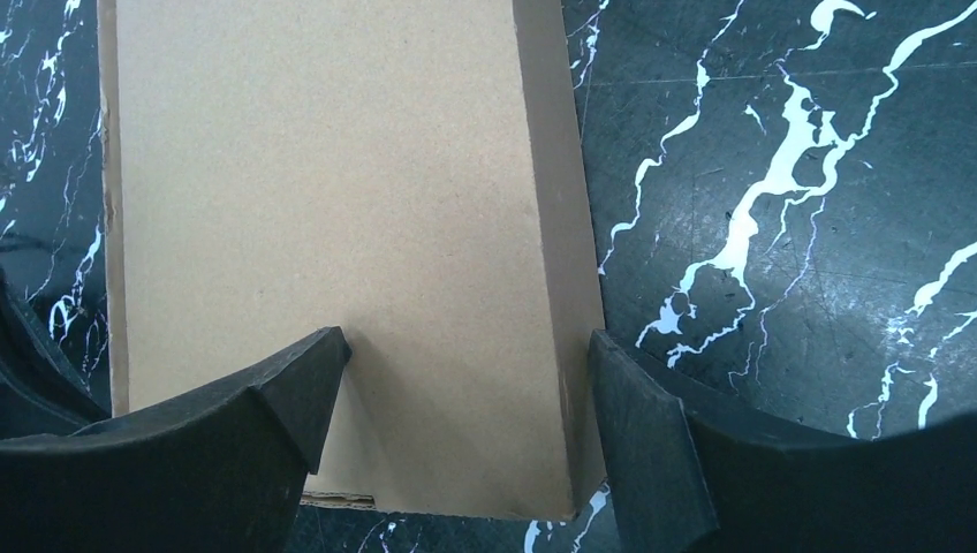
1. Follow the gripper's pointing line: does it get within 0.8 inches of the cardboard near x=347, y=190?
No.
2. How far does the cardboard lie from the point of view of this shot (inches)? Round it. Write numbers in words.
Six inches.
